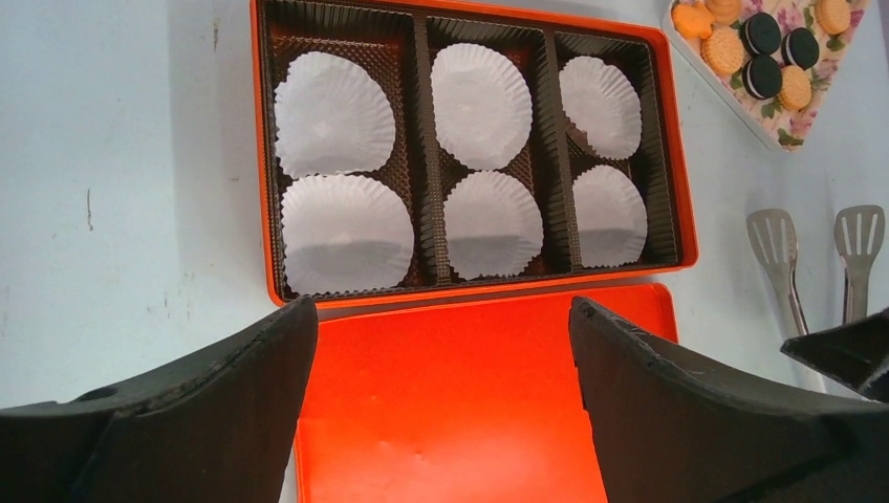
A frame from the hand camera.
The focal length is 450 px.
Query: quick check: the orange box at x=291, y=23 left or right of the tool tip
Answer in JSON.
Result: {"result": "left"}
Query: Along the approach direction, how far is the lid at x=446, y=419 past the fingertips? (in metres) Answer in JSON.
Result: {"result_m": 0.034}
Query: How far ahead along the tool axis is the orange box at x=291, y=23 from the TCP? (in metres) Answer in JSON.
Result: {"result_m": 0.228}
